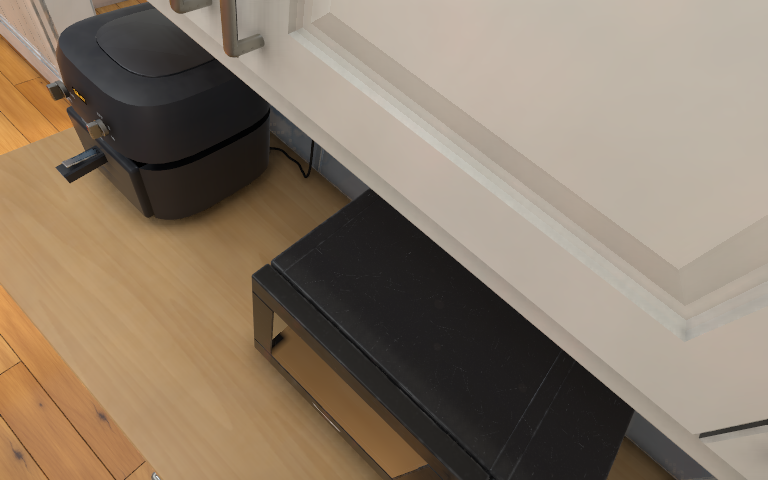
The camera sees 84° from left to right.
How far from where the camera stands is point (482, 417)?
0.52 metres

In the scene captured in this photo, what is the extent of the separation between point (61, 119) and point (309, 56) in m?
2.28

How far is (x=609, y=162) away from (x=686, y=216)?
52 mm

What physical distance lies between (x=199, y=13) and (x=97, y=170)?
0.63 m

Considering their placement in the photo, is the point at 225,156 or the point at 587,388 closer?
the point at 587,388

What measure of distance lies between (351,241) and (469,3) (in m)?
0.40

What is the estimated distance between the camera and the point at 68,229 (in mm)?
831

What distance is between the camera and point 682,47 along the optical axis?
0.673 feet

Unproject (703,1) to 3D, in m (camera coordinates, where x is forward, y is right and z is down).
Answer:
(0.191, 0.142, -0.106)

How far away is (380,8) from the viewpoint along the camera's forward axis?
0.30 metres

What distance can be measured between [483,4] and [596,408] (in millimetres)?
523

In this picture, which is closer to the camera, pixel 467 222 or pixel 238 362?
pixel 467 222

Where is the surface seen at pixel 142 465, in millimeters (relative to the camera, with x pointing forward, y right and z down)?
(1401, -787, 735)

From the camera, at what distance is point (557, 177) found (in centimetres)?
28.7

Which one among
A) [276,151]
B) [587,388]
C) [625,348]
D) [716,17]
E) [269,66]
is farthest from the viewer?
[276,151]

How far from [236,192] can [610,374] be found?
821mm

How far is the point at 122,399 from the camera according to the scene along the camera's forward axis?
2.288 ft

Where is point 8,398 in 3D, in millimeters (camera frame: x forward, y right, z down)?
(1415, -1236, 522)

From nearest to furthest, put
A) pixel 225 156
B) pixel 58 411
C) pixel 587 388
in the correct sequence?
1. pixel 587 388
2. pixel 225 156
3. pixel 58 411

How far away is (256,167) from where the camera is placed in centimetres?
95.1

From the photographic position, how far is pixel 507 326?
601 millimetres

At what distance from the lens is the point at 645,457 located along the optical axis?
0.85 meters

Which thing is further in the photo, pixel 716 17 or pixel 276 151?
pixel 276 151
